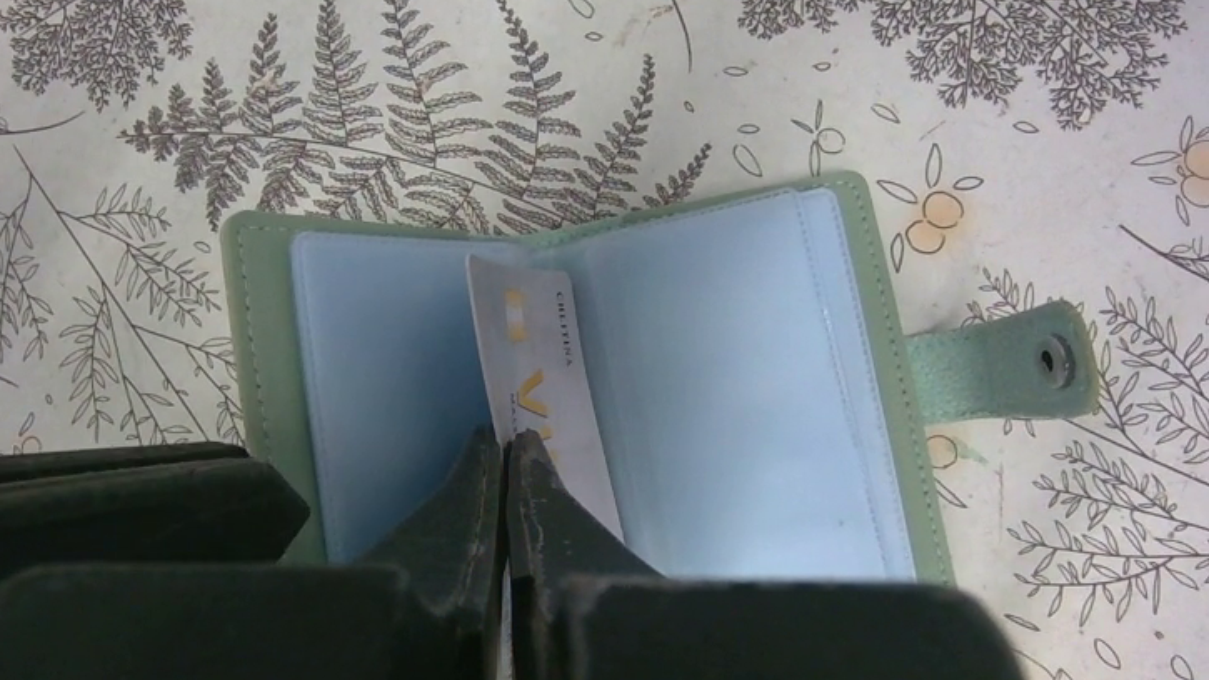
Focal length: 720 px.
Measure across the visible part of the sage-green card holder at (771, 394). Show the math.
Actual span ≈ 15.7 cm
Opposite edges: (238, 367), (1094, 381)
Span in the image = sqrt((1094 - 238)^2 + (381 - 367)^2) = 856 px
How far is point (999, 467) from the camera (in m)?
0.168
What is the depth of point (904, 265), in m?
0.174
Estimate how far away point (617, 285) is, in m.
0.171
